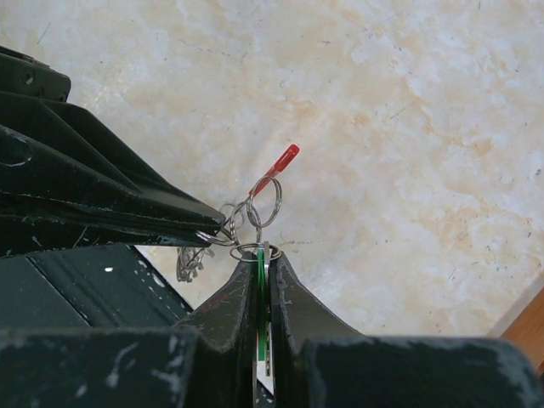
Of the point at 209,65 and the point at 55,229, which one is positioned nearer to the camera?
the point at 55,229

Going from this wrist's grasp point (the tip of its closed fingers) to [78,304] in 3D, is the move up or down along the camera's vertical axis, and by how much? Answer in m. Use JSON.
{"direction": "down", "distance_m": 0.057}

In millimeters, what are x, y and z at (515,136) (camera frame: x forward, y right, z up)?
(322, 217, 60)

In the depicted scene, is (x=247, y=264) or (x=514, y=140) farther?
(x=514, y=140)

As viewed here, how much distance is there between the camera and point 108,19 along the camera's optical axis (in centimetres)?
29.6

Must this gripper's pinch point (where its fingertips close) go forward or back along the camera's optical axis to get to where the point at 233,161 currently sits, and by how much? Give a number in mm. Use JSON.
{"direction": "forward", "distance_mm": 153}

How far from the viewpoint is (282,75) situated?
1.006 feet

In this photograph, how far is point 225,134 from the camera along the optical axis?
0.991 feet

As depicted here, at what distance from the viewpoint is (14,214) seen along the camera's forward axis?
0.340ft

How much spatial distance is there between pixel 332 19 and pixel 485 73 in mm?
144

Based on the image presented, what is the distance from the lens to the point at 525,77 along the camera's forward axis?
12.76 inches

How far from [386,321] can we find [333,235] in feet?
0.285

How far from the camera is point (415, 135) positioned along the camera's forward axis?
315 mm

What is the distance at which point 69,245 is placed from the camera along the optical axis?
11.7 cm

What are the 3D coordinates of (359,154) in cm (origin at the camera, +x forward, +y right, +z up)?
(31.1, 7.4, 4.2)

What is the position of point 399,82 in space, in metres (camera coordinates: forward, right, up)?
(0.315, 0.109, 0.105)

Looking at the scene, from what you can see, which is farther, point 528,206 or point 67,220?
point 528,206

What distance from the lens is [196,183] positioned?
11.78 inches

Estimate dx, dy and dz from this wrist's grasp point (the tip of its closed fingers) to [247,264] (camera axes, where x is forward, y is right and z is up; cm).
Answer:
(-2.6, -0.6, 0.1)

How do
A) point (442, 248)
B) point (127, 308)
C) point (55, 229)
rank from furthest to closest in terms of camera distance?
point (442, 248), point (127, 308), point (55, 229)

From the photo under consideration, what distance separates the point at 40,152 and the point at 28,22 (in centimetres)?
26.4

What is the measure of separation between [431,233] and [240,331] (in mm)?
281

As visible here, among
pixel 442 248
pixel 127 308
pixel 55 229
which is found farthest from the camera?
pixel 442 248

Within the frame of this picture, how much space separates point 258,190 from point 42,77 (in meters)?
0.186

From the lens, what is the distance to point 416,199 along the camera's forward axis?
314 millimetres

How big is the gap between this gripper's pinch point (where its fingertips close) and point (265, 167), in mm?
163

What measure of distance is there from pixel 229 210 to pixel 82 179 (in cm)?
19.1
